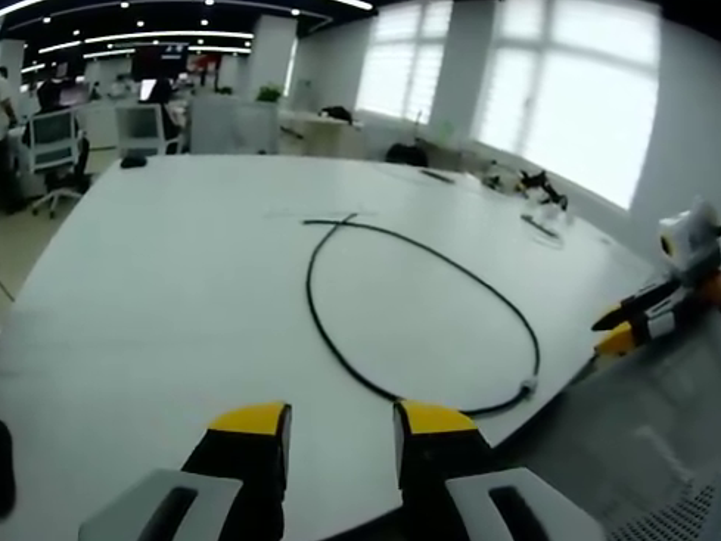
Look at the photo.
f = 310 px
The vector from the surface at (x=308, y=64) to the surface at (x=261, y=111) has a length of 5107 millimeters.
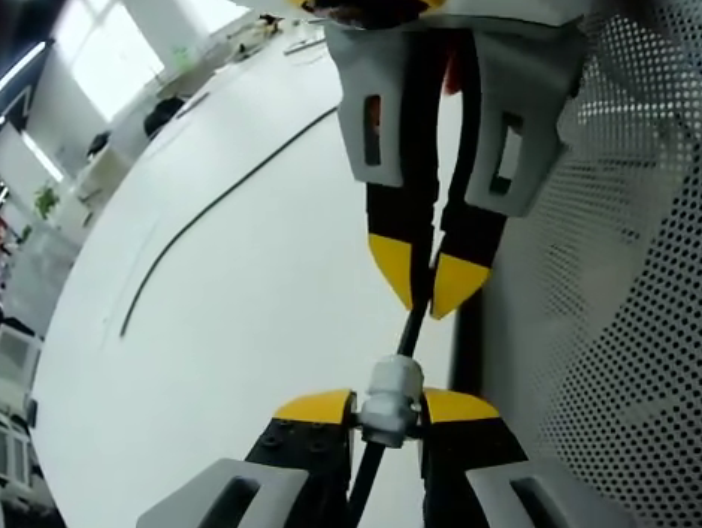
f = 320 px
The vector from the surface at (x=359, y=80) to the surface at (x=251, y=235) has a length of 316 millimeters.
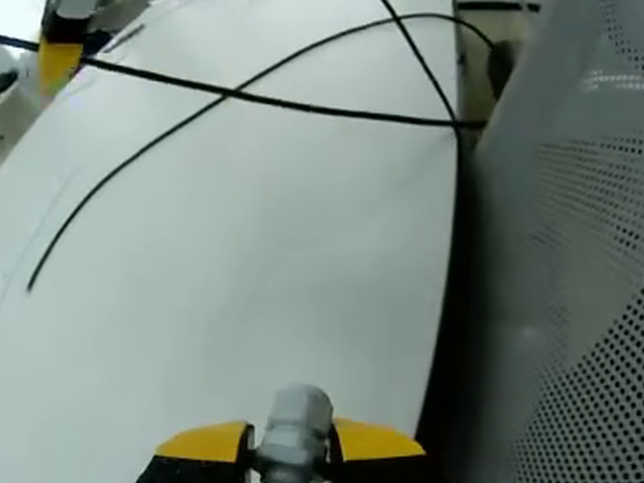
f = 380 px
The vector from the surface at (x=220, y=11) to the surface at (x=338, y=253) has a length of 776 millimeters.
